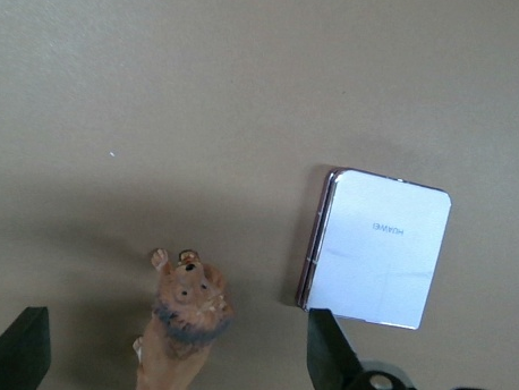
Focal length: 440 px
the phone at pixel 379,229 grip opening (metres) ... 0.08
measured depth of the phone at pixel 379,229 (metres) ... 0.25
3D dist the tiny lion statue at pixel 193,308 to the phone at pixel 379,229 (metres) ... 0.13
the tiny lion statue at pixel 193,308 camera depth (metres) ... 0.17
